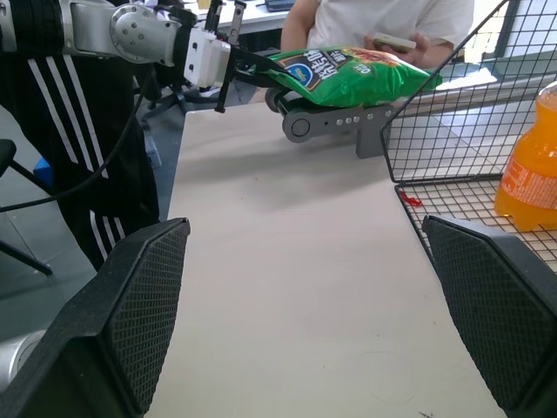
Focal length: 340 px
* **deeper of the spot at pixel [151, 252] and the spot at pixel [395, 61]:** The spot at pixel [395, 61].
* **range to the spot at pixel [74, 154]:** 27.1 inches.
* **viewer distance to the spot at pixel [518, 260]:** 2.7 inches.
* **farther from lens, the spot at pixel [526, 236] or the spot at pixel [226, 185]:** The spot at pixel [226, 185].
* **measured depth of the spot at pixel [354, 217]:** 14.0 inches.
